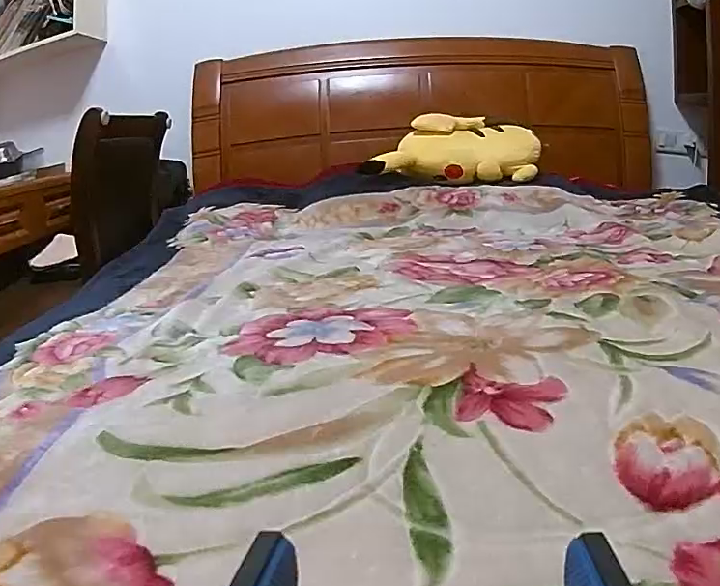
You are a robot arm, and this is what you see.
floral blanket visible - yes
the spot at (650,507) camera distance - 29.5 cm
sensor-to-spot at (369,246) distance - 115.3 cm
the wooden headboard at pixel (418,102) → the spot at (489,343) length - 138.7 cm
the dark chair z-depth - 128.2 cm
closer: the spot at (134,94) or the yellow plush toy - the yellow plush toy
